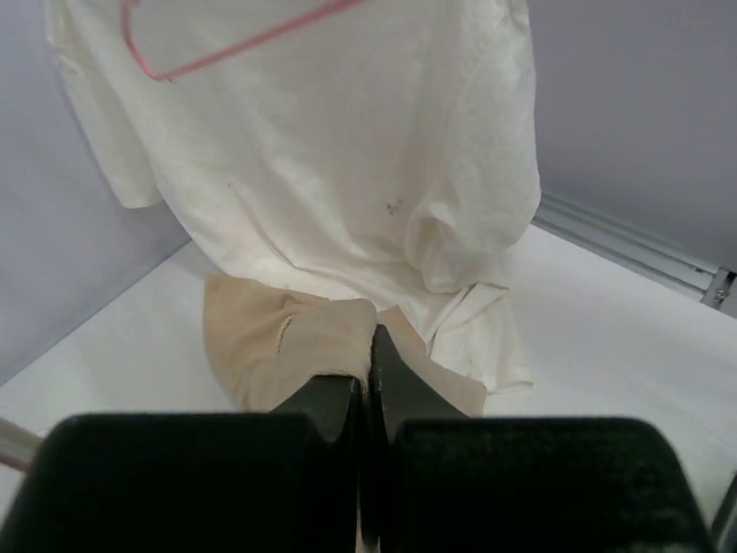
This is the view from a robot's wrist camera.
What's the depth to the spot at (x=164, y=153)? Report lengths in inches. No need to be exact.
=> It's 20 inches away.
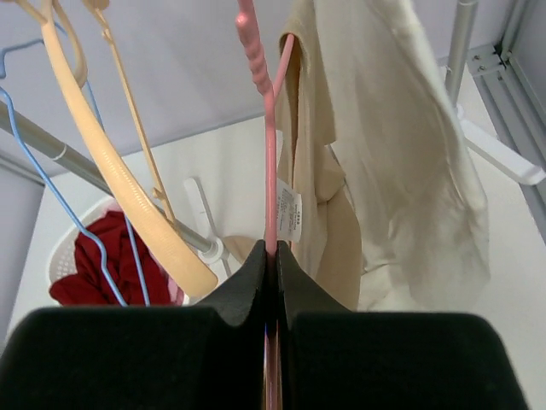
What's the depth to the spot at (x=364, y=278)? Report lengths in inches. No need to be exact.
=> It's 21 inches away.
